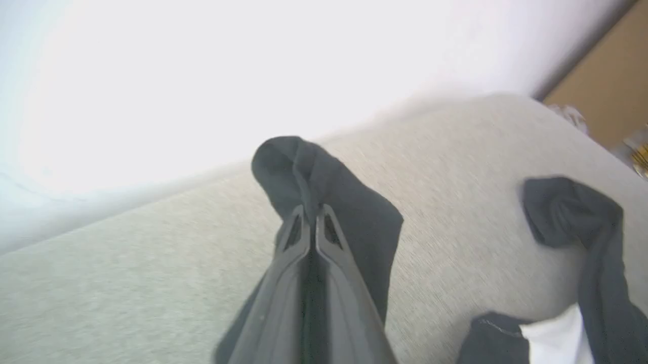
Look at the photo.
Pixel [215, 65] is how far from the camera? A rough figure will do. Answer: approx. 27 centimetres
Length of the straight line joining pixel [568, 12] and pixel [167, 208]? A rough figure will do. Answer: approx. 80 centimetres
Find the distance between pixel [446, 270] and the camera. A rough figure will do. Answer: approx. 22 centimetres
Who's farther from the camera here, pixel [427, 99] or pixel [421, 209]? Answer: pixel [427, 99]
